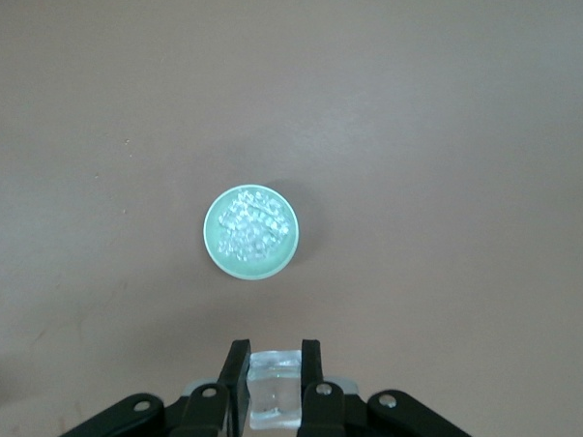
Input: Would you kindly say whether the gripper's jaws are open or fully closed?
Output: The jaws are open, with a clear gap between them.
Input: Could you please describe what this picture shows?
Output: A pale green bowl of small clear pieces sits on a plain greyish-brown surface, with a black gripper and a translucent block between its jaws at the bottom edge.
Input: quick check: the bowl near (250, 231) or the ice chunk near (274, 392) closer to cam?
Output: the ice chunk
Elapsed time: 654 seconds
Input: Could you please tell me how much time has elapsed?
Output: 654 seconds
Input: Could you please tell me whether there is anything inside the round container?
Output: Yes, it holds many small, clear pieces.
